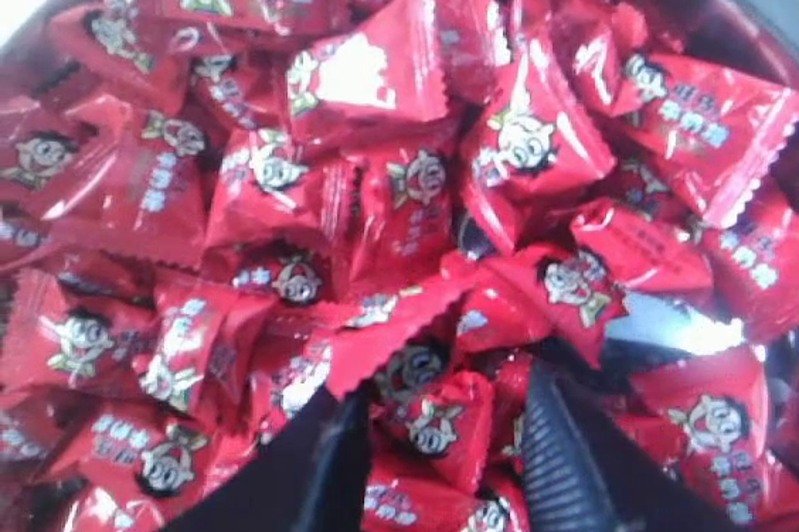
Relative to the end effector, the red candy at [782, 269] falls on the right.
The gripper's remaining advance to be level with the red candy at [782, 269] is 1.2 in.
